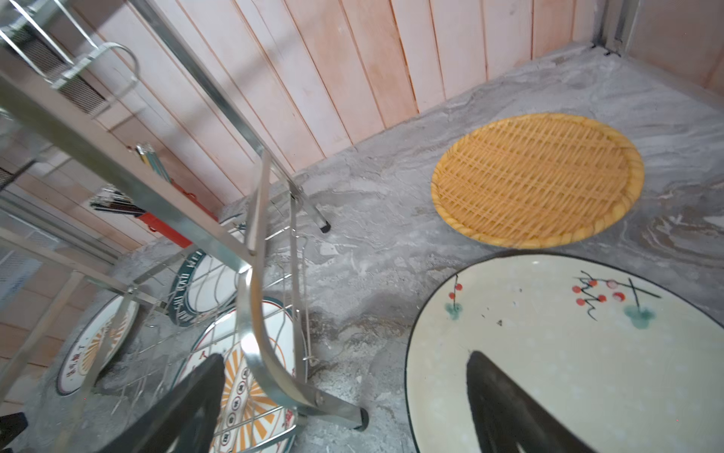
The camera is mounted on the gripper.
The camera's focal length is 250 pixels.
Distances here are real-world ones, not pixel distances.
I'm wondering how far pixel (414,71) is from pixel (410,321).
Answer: About 38.0 centimetres.
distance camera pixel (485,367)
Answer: About 8.4 centimetres.
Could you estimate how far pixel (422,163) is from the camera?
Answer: About 37.5 centimetres.
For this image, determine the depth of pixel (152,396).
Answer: About 35.2 centimetres.
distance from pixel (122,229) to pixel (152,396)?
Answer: About 52.0 centimetres.
